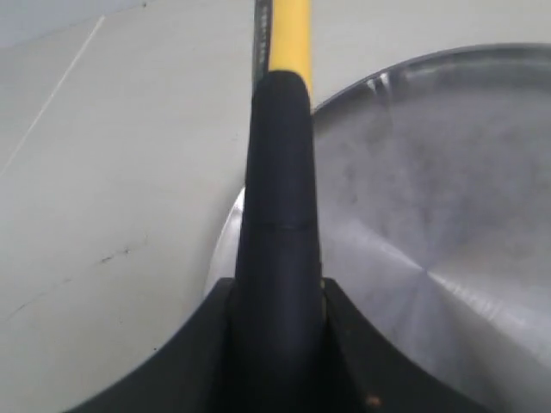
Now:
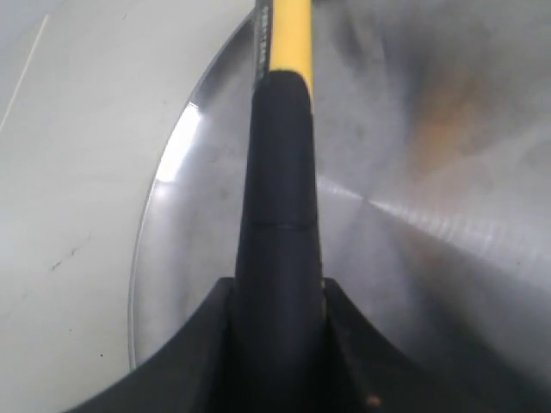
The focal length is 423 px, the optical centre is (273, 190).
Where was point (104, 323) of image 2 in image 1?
[159, 321]
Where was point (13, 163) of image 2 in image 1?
[59, 151]
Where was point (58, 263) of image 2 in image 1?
[109, 258]
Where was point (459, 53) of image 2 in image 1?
[515, 177]
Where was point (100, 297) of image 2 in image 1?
[155, 297]
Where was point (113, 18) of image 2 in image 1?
[185, 43]
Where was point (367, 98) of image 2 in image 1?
[434, 190]
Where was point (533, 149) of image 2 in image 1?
out of view
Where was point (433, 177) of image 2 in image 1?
[484, 267]
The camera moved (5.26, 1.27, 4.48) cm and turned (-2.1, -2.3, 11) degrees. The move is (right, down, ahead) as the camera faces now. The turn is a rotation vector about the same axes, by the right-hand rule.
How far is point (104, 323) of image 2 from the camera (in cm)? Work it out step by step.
Match in image 1: (159, 321)
Lens distortion: small
Without the rotation = (159, 321) rotated by (2.1, 2.3, -11) degrees = (203, 320)
Parallax in x = 203 − 104 = 99 px
Pixels from centre = 203 − 273 = -70 px
Depth = (focal length × move right − pixels from centre × move ahead) ÷ parallax = (423 × 5.26 − (-70) × 4.48) ÷ 99 = (2224.98 − (-313.6)) ÷ 99 = 2538.58 ÷ 99 = 25.6 cm
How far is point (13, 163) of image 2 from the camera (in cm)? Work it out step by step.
Match in image 1: (59, 151)
Lens distortion: small
Without the rotation = (59, 151) rotated by (2.1, 2.3, -11) degrees = (74, 176)
Parallax in x = 74 − 13 = 61 px
Pixels from centre = 74 − 273 = -199 px
Depth = (focal length × move right − pixels from centre × move ahead) ÷ parallax = (423 × 5.26 − (-199) × 4.48) ÷ 61 = (2224.98 − (-891.52)) ÷ 61 = 3116.5 ÷ 61 = 51.1 cm
